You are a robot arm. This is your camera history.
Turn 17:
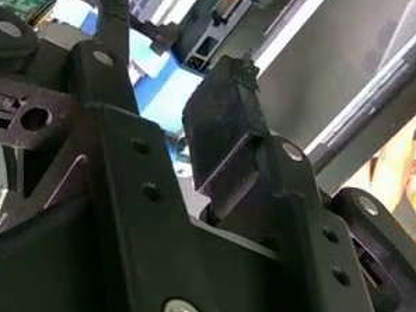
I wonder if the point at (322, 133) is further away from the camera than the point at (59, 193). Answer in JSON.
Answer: {"result": true}
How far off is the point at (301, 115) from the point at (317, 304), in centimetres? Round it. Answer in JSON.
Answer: {"result_cm": 19}
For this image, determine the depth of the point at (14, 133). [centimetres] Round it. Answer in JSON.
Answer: {"result_cm": 10}
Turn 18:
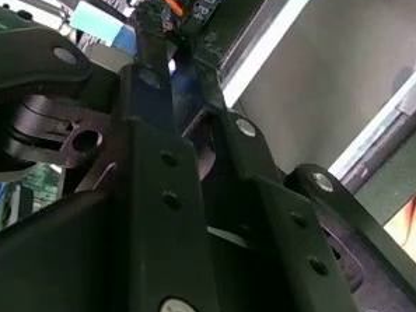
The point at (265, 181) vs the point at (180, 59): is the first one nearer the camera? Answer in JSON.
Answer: {"result": true}
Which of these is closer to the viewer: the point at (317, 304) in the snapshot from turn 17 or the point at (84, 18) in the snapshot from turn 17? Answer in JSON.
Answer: {"result": "point at (317, 304) in the snapshot from turn 17"}
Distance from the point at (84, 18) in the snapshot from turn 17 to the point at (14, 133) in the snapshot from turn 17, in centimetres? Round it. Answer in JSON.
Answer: {"result_cm": 6}
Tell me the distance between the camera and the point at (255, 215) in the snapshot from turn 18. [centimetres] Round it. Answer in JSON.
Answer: {"result_cm": 10}
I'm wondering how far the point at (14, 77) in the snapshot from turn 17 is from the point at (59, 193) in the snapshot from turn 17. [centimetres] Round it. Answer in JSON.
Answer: {"result_cm": 2}
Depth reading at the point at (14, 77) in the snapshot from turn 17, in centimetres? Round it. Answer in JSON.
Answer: {"result_cm": 10}
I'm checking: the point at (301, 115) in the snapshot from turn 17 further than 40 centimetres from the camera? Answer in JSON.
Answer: {"result": false}
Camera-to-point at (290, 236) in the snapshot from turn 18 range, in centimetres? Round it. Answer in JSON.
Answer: {"result_cm": 9}
